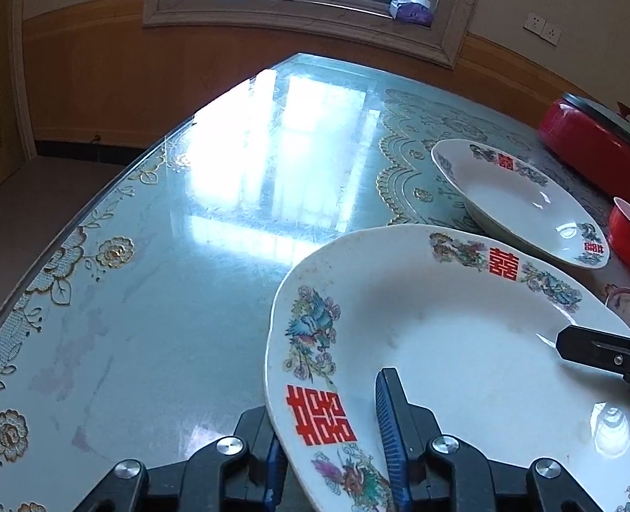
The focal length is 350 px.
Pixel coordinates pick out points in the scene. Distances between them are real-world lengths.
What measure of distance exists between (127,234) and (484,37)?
146.3 centimetres

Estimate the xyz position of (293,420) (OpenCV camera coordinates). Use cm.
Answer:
(-0.7, 4.6, 8.9)

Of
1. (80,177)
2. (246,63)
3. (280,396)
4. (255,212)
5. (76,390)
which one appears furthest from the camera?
(80,177)

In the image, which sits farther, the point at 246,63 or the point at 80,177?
the point at 80,177

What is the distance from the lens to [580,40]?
92.0cm

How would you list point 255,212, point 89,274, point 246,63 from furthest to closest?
point 246,63 → point 255,212 → point 89,274

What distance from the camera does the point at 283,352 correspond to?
0.112 metres

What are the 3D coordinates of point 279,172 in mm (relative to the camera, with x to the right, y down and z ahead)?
(-31, -72, 292)

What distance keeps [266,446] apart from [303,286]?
2.81 inches

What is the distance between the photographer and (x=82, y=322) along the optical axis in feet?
0.510

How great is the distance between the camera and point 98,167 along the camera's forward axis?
5.603ft

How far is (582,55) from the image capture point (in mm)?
957

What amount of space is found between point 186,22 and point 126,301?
1556mm

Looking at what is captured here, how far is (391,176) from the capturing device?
0.321 metres

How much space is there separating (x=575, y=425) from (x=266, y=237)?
8.59 inches

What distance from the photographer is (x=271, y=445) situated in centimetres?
8.0

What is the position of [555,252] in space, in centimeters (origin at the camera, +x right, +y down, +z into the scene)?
(22.3, -0.8, 26.4)

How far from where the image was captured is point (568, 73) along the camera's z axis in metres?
1.036

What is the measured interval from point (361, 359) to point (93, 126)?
2.109 m

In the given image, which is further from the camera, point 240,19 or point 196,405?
point 240,19

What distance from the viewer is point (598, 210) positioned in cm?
42.8

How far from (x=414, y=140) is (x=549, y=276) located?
283mm

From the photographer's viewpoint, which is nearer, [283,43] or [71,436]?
[71,436]
